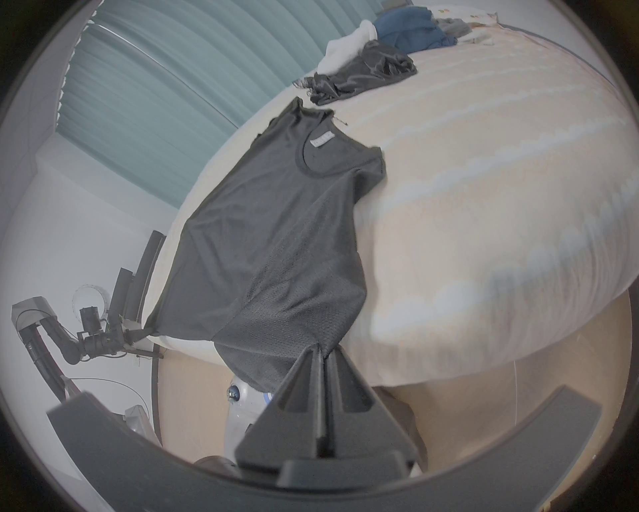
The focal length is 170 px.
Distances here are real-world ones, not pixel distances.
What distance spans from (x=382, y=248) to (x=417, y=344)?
0.209 feet

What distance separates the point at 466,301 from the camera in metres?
0.074

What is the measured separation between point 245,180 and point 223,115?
162.7 centimetres

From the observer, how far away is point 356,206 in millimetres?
132

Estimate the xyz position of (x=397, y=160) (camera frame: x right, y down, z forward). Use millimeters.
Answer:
(69, -84, 132)

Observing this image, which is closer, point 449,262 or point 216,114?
point 449,262

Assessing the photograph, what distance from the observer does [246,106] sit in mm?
1160

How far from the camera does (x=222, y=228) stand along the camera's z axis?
0.892ft

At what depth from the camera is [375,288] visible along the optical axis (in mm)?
103

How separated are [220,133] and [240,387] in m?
1.989

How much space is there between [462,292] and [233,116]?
1936 mm

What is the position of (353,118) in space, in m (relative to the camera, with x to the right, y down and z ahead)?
(0.048, -0.196, 0.203)

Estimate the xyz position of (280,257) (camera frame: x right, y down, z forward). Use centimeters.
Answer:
(-3.4, 0.1, 14.9)

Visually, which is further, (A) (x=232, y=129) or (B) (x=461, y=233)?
(A) (x=232, y=129)

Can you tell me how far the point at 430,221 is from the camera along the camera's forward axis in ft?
0.322

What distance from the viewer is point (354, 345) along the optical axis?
10.1 centimetres

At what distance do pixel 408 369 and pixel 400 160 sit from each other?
0.529 feet

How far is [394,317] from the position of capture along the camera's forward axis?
93 millimetres

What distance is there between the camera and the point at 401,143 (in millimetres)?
137

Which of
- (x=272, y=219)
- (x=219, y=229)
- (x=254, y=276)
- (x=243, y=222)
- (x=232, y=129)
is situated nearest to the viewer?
(x=254, y=276)

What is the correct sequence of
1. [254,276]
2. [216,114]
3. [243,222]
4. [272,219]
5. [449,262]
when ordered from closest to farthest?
[449,262] → [254,276] → [272,219] → [243,222] → [216,114]

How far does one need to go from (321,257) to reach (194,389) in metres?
1.526

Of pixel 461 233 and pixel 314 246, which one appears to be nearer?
pixel 461 233
